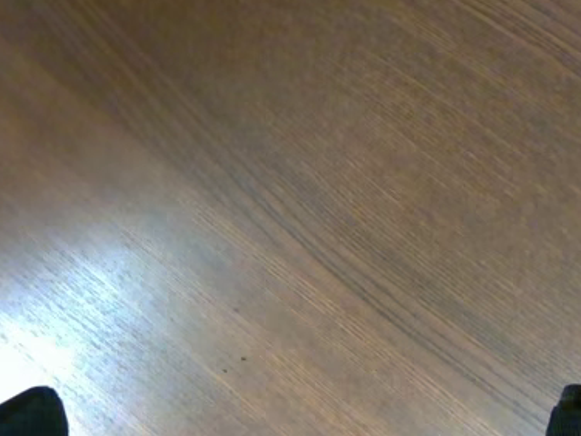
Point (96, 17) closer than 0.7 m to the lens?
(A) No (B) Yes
B
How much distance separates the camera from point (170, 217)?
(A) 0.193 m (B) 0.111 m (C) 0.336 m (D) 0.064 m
C
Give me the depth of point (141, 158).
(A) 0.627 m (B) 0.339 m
B
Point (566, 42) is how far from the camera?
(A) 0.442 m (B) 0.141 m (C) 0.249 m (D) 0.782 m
C
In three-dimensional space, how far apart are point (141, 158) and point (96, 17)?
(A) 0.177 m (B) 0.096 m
B
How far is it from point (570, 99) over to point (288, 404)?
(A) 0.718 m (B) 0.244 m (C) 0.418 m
B
